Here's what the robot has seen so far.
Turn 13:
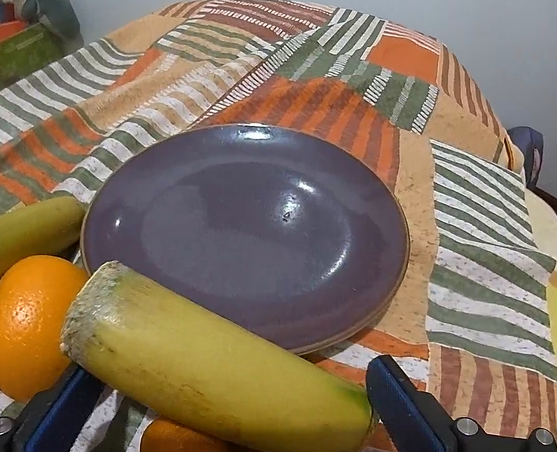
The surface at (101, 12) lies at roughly 1075 millimetres from the camera.
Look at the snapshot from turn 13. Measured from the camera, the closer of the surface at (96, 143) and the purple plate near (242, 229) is the purple plate near (242, 229).
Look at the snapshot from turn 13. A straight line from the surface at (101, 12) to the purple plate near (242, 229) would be 1554 millimetres long.
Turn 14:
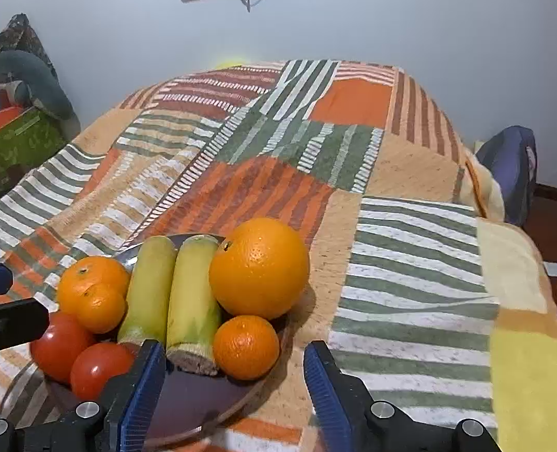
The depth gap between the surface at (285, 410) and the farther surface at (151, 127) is 303 millimetres.
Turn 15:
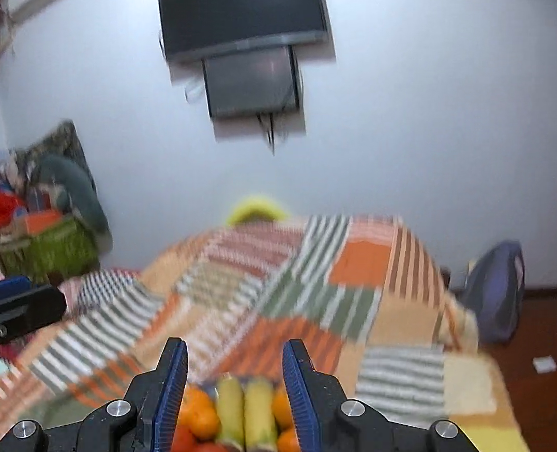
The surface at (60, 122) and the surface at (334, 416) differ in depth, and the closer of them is the surface at (334, 416).
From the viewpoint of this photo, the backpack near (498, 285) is 1173 millimetres away.
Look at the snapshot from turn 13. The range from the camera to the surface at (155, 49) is 385 millimetres.
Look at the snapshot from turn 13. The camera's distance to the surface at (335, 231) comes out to 190 millimetres.
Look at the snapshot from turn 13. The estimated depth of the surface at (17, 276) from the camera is 92 millimetres.
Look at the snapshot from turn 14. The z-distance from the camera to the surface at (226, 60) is 1203 millimetres.
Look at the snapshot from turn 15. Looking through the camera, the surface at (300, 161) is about 1427 millimetres away.
